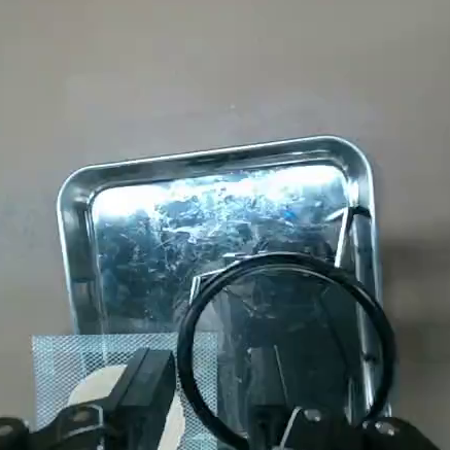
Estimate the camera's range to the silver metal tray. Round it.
~11 in
